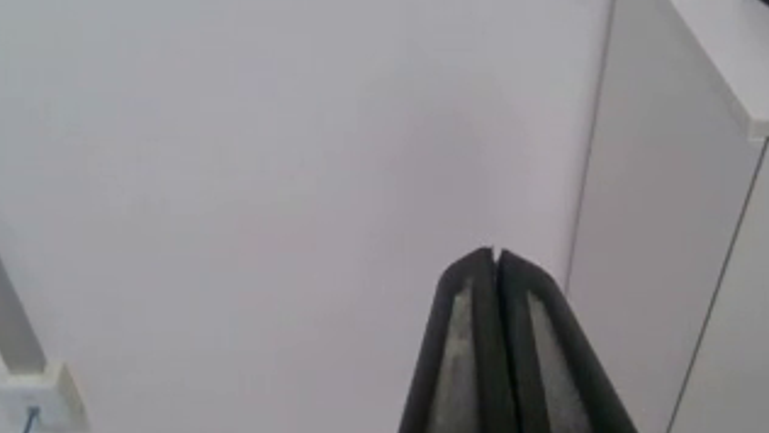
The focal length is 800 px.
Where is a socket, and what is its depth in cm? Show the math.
Position in the image: (40, 390)
Endpoints: (7, 414), (77, 393)
Apparent size = √((77 − 7)² + (414 − 393)²) = 73 px
True size ≈ 6.7 cm
Distance = focal length × true size ÷ apparent size = 800 × 6.7 ÷ 73 = 73.4 cm
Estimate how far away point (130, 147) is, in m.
0.57
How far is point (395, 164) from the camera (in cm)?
59.2
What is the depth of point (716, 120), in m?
0.36
